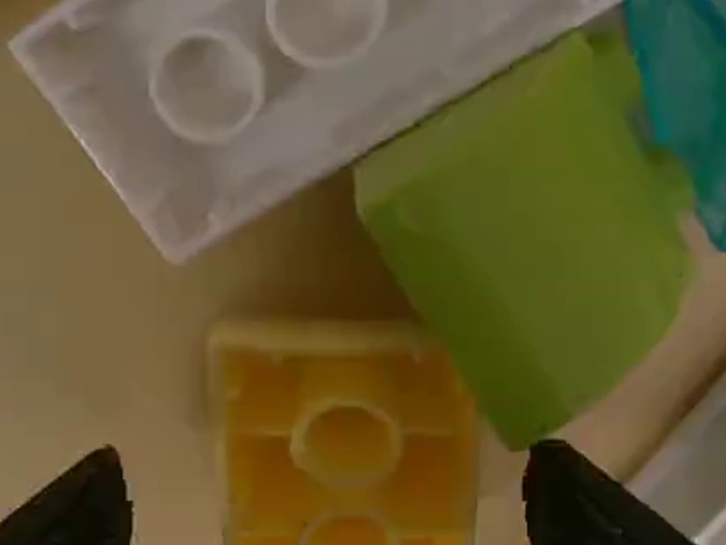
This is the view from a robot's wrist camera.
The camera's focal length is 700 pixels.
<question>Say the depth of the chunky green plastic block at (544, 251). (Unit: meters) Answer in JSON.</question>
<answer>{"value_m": 0.073}</answer>
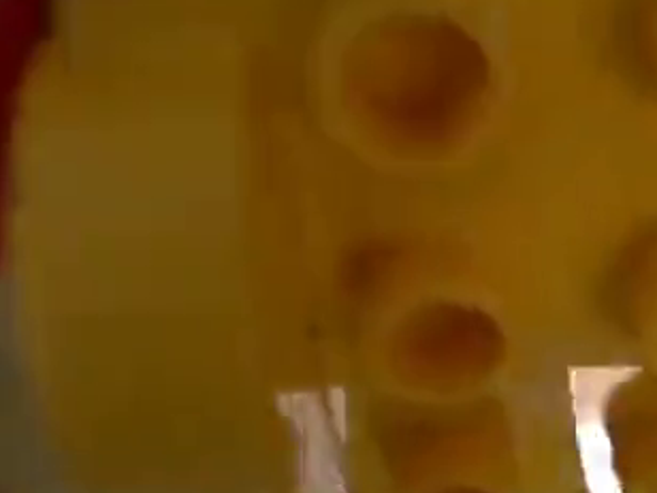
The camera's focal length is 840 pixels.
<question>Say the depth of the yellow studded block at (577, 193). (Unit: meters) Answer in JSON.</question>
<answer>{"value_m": 0.047}</answer>
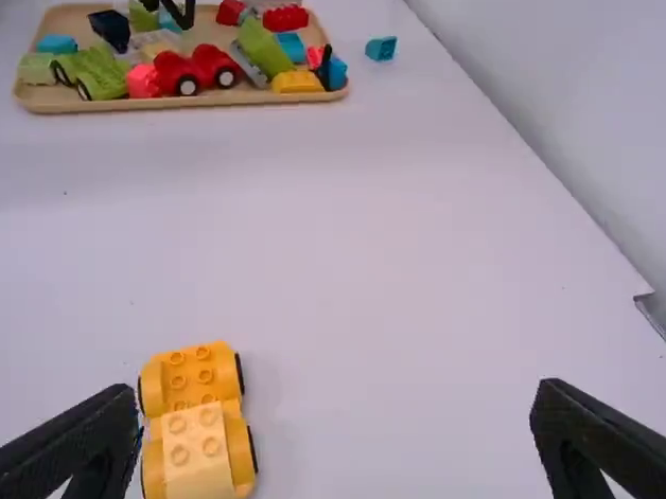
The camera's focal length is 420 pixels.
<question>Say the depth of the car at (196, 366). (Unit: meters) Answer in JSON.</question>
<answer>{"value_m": 0.262}</answer>
